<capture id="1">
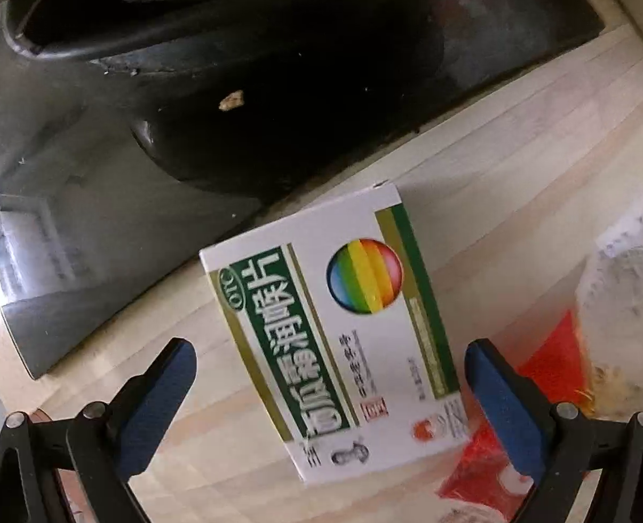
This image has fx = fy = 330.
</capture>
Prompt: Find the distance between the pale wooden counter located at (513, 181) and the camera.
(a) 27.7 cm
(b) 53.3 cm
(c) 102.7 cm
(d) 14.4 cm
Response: (d)

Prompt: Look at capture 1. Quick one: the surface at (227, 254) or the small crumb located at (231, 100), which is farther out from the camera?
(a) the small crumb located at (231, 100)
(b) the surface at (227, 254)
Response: (a)

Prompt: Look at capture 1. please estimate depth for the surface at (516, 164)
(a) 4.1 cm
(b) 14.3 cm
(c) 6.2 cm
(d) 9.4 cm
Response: (b)

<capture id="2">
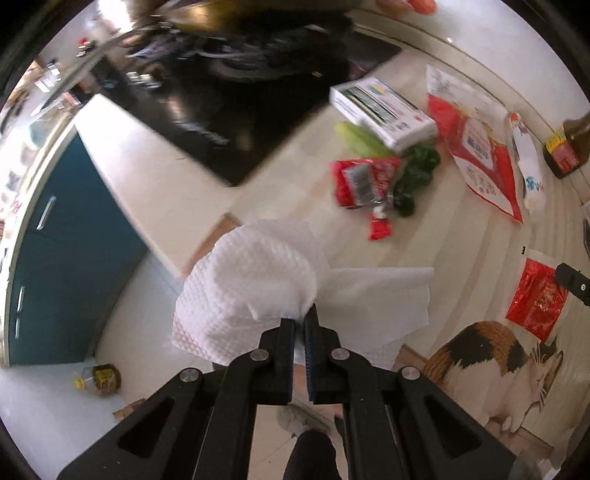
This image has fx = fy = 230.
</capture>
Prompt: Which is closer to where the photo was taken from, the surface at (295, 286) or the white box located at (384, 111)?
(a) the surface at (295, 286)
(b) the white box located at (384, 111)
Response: (a)

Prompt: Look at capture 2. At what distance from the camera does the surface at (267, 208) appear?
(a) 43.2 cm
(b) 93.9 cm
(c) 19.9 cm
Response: (c)

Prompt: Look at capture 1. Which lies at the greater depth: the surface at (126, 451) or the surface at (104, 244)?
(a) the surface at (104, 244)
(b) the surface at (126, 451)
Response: (a)

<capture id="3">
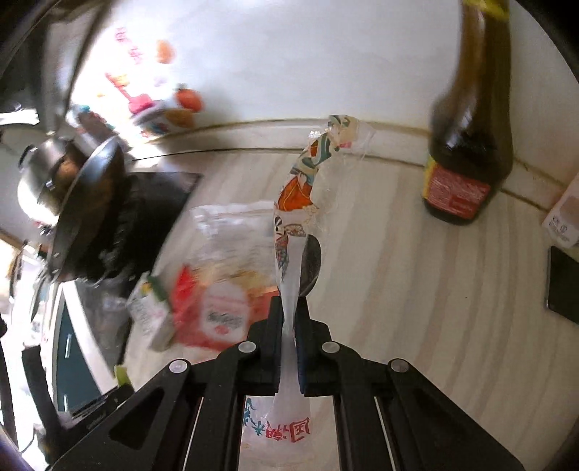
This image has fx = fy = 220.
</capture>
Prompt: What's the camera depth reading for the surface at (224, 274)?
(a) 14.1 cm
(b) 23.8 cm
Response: (b)

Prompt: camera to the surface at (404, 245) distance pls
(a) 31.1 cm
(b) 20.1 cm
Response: (b)

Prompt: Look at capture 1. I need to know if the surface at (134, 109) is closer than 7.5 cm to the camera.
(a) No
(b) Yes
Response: (a)

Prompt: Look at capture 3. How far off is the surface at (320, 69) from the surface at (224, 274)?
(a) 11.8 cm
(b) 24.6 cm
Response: (b)

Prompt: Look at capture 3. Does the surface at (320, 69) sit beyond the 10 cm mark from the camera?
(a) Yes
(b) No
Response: (a)

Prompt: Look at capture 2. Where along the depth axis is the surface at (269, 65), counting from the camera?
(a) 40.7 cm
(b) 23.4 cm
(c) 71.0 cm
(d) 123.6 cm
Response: (b)

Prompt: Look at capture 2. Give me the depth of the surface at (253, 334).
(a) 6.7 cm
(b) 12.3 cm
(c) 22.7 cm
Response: (b)

